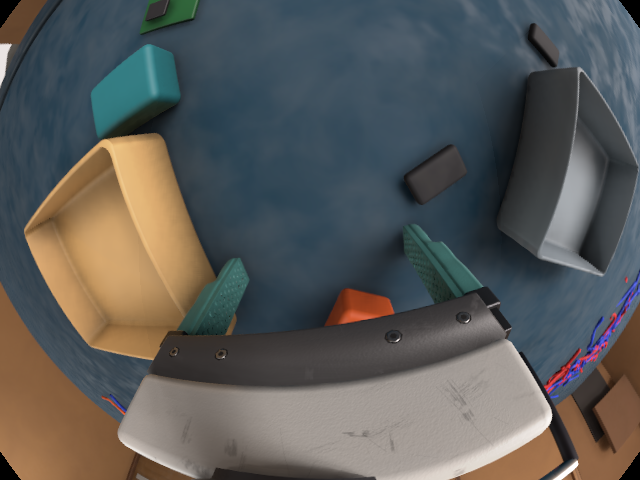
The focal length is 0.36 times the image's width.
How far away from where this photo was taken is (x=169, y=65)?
0.289 ft

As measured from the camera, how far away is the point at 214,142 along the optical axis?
121 mm

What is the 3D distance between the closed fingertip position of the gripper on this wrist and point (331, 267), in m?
0.01

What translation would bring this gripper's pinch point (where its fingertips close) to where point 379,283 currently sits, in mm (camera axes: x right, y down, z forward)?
(42, 22, 10)

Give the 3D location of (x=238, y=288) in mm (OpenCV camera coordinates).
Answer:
(-53, 32, 142)

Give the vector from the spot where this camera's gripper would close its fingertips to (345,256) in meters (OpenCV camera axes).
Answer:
(0.016, 0.001, 0.000)

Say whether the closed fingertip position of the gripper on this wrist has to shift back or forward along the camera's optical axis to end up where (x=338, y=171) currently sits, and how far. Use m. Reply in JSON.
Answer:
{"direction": "back", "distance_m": 0.024}

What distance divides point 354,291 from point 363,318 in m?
0.02

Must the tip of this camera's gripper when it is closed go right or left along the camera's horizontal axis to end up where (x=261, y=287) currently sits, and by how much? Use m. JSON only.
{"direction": "left", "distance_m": 0.044}

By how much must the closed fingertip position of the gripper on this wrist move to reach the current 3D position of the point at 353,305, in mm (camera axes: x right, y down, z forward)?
(21, 32, -9)

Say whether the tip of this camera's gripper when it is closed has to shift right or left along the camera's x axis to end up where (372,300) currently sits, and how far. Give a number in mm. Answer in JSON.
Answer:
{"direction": "right", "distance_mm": 36}

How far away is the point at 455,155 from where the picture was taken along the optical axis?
0.11 m

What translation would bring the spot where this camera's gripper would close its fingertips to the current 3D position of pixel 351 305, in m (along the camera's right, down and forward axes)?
(0.019, 0.032, -0.009)

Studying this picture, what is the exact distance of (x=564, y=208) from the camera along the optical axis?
127 mm

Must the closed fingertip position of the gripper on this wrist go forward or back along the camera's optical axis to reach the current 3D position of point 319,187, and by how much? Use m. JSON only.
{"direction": "back", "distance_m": 0.019}

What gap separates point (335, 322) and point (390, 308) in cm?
4.0

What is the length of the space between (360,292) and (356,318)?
0.03 m

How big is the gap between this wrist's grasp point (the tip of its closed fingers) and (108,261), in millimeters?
205

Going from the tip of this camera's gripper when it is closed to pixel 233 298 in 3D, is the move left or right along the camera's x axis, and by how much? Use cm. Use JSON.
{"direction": "left", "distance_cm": 5.4}

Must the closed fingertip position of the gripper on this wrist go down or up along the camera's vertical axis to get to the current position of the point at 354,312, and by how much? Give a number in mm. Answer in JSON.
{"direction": "down", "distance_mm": 35}
